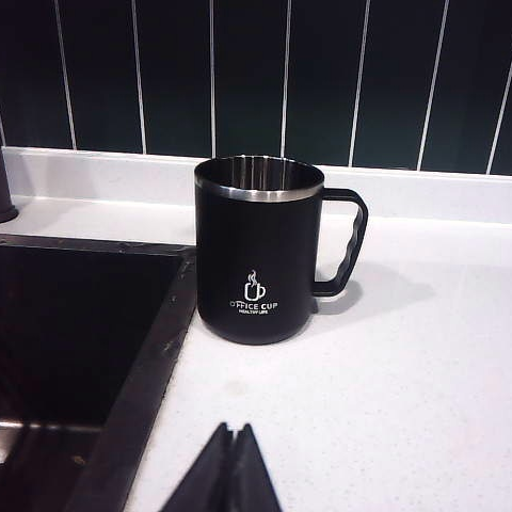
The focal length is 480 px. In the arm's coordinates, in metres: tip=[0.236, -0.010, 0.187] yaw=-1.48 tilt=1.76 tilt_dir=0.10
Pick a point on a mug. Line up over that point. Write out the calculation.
Mug: at (256, 252)
Going straight down, the gripper lands: below the image
Offset right in the image ≈ -0.010 m
Offset up in the image ≈ 0.196 m
Image right, in the arm's axes = (cos(yaw), sin(yaw)) = (cos(-1.48), sin(-1.48)) = (0.091, -0.996)
Image up, in the arm's axes = (-sin(yaw), cos(yaw)) = (0.996, 0.091)
Move = offset right * image right + offset up * image up = -0.010 * (0.091, -0.996) + 0.196 * (0.996, 0.091) = (0.194, 0.028) m
Goal = tip + move = (0.236, -0.010) + (0.194, 0.028) = (0.430, 0.018) m
Distance to move = sqrt(0.194^2 + 0.028^2) = 0.196 m
Lined up already (within 0.02 m)? 0.196 >= 0.02, so no
